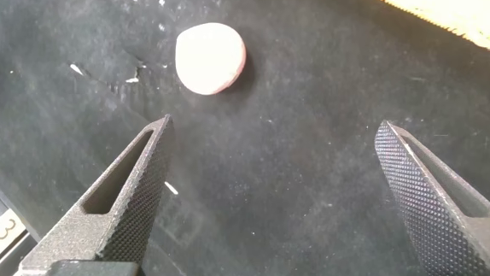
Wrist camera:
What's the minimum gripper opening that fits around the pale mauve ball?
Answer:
Edge to edge, the pale mauve ball spans 6.8 centimetres.
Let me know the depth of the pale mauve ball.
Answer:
The range from the camera to the pale mauve ball is 25.4 centimetres.
